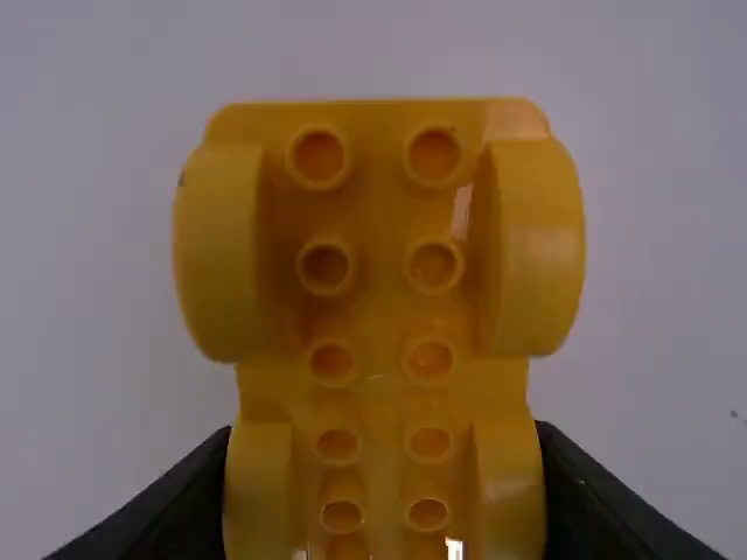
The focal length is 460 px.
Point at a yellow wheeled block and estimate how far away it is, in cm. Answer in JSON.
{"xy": [379, 312], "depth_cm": 7.4}
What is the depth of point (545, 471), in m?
0.079
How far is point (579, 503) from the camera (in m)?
0.068
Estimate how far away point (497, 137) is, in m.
0.069
